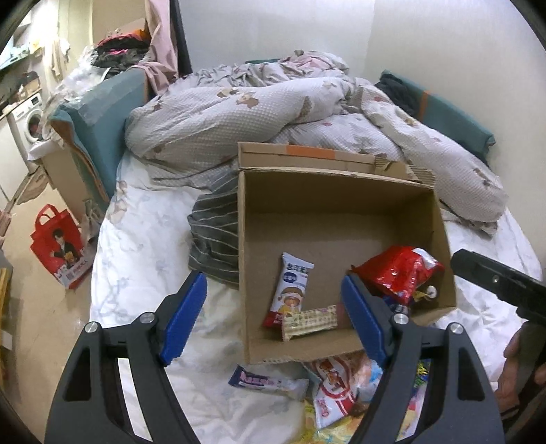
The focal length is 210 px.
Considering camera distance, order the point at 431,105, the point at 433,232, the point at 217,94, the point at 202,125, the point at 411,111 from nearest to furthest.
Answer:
the point at 433,232, the point at 202,125, the point at 217,94, the point at 431,105, the point at 411,111

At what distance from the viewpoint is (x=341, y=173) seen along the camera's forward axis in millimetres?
224

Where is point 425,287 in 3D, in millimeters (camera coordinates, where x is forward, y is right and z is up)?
(263, 239, -103)

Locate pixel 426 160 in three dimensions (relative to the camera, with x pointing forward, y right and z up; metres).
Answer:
(0.410, 0.376, 0.149)

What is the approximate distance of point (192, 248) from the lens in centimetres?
30.7

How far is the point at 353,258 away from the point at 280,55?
1507 millimetres

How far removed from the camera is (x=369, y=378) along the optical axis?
6.12 inches

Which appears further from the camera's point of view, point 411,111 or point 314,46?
point 314,46

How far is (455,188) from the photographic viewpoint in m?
0.37

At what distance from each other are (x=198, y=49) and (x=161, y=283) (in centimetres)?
144.6

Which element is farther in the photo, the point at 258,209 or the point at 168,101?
the point at 168,101

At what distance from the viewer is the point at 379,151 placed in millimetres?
479

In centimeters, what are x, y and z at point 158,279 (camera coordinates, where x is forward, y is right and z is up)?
(27.5, -16.9, -8.5)

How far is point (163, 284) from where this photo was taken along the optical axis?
271 mm

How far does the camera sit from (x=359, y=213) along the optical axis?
326 mm

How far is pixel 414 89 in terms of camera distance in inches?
34.20

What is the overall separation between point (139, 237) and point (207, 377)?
0.25 metres

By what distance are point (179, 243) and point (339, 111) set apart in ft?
1.93

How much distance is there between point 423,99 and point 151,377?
141.7 cm

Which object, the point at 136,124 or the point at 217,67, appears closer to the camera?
the point at 136,124

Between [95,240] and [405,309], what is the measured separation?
0.90m

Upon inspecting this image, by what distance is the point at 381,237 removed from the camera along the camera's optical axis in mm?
323

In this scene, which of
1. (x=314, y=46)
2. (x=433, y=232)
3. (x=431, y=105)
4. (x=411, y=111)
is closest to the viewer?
(x=433, y=232)
